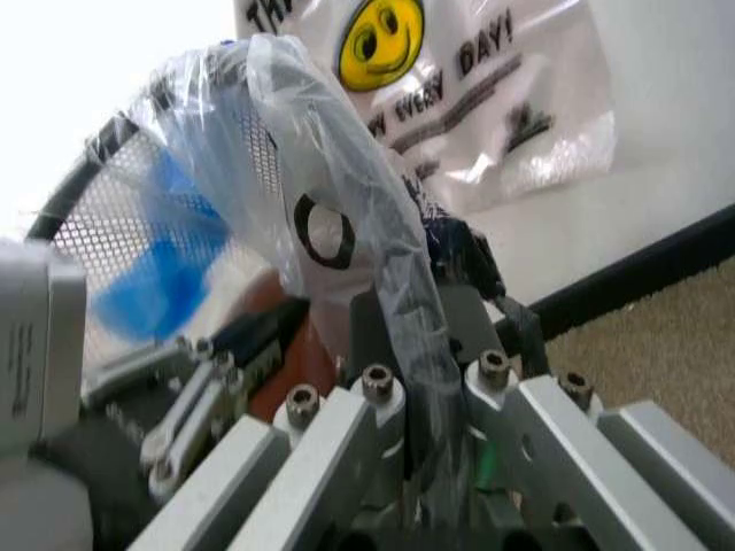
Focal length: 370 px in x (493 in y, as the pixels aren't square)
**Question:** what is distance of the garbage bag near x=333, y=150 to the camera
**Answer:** 0.107 metres.

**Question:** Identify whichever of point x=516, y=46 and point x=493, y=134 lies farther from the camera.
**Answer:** Point x=493, y=134.

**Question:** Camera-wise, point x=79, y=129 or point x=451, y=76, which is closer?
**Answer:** Point x=451, y=76.

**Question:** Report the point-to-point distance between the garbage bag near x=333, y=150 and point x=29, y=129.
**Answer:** 0.579 metres.

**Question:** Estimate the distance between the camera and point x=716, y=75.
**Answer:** 0.329 metres.

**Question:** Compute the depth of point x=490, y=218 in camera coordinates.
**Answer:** 0.430 metres.

